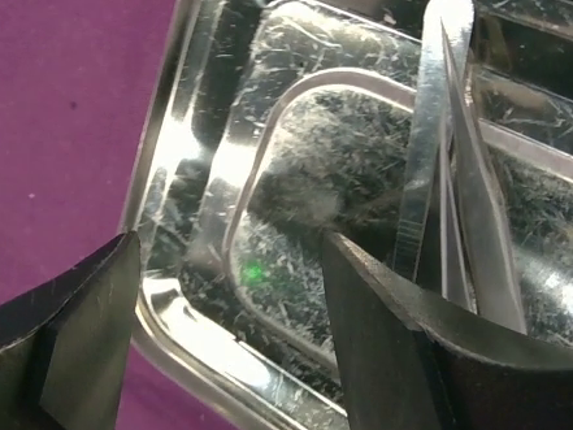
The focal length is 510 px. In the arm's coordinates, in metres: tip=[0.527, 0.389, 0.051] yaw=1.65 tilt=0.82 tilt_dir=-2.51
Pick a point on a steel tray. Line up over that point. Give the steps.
Steel tray: at (274, 140)
Where the gripper would land: (261, 226)
Error right in the image ≈ 0.005 m
Error up in the image ≈ 0.029 m
Image right, in the arm's axes = (cos(yaw), sin(yaw)) = (cos(1.65), sin(1.65)) = (-0.079, 0.997)
Image up, in the arm's axes = (-sin(yaw), cos(yaw)) = (-0.997, -0.079)
Move = error right × image right + error up × image up = 0.005 × (-0.079, 0.997) + 0.029 × (-0.997, -0.079) = (-0.029, 0.003) m
New position = tip + move = (0.527, 0.389) + (-0.029, 0.003) = (0.498, 0.392) m
Distance to move = √((-0.029)² + 0.003²) = 0.029 m
Lined up already (within 0.02 m)? 0.029 ≥ 0.02, so no
